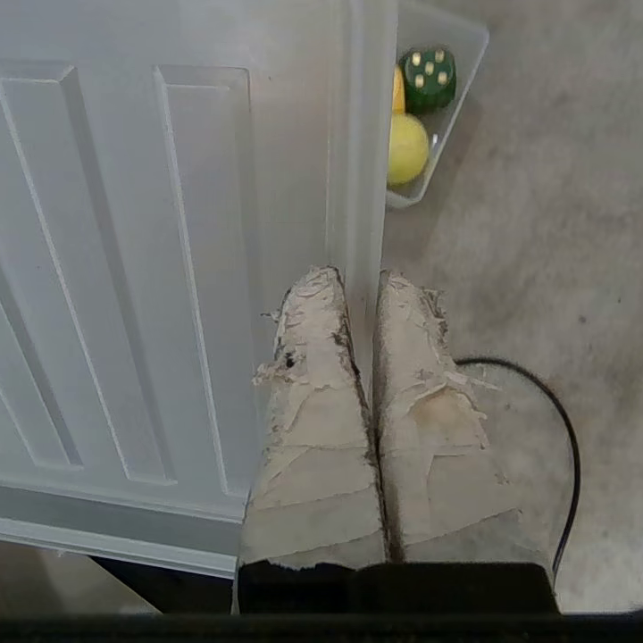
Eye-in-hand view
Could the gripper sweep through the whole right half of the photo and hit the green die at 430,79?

yes

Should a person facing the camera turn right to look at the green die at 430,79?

no

